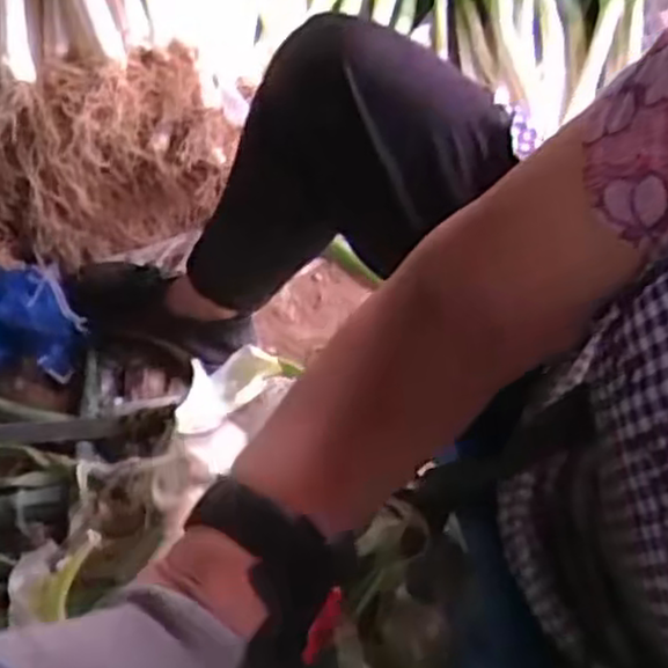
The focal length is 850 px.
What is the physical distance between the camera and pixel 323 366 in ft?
1.226

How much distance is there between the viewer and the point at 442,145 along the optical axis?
587 millimetres

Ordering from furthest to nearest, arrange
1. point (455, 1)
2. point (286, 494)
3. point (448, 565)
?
point (455, 1), point (448, 565), point (286, 494)

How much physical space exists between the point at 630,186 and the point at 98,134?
65.2cm

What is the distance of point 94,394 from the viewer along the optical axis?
2.892 feet

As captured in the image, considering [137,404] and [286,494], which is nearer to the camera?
[286,494]

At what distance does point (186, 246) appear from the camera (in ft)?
3.338

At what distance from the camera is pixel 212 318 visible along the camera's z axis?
0.858m

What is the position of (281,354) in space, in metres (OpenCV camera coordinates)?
(-0.060, 0.023, 0.951)

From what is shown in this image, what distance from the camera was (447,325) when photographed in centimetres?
36.8

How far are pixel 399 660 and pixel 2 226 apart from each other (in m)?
0.634

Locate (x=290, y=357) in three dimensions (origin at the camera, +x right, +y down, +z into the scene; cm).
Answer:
(-5.1, 2.6, 95.0)

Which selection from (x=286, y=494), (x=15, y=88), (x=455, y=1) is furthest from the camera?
(x=455, y=1)

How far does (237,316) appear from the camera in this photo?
85.6cm

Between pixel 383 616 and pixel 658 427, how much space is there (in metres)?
0.329

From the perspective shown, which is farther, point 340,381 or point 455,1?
point 455,1

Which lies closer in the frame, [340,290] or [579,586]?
[579,586]

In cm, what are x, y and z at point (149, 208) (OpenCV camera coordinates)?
(-20.9, -14.2, 94.6)

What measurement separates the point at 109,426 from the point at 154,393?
0.065m

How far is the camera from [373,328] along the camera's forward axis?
14.66 inches

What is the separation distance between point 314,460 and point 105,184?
62.2 cm

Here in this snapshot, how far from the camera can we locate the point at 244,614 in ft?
1.089

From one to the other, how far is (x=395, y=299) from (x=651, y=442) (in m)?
0.116
